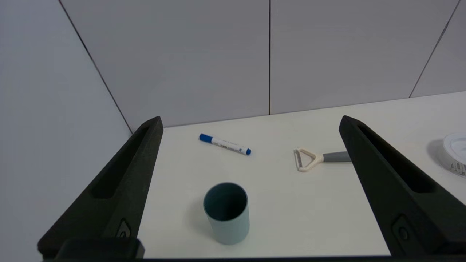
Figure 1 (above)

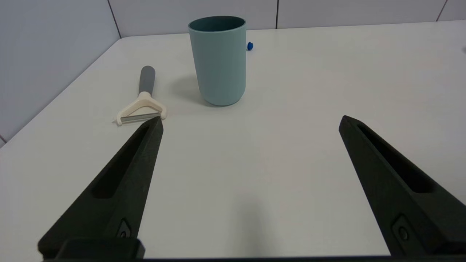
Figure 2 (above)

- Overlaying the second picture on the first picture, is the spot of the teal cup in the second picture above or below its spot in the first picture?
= above
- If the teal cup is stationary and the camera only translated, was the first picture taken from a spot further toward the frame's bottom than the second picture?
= no
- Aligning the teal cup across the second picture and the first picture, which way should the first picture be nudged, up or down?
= up
